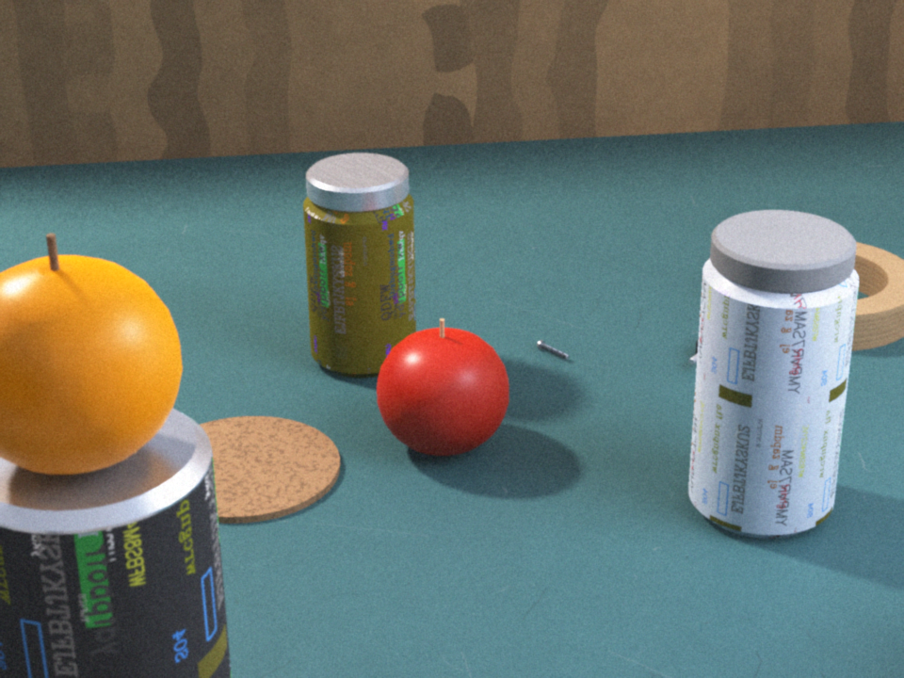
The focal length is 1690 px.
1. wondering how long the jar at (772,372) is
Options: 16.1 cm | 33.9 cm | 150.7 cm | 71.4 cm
16.1 cm
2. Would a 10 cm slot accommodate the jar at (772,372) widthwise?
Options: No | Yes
Yes
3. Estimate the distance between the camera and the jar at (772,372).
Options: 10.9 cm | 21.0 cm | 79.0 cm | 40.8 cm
79.0 cm
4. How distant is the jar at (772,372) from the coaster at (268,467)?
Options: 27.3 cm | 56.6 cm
27.3 cm
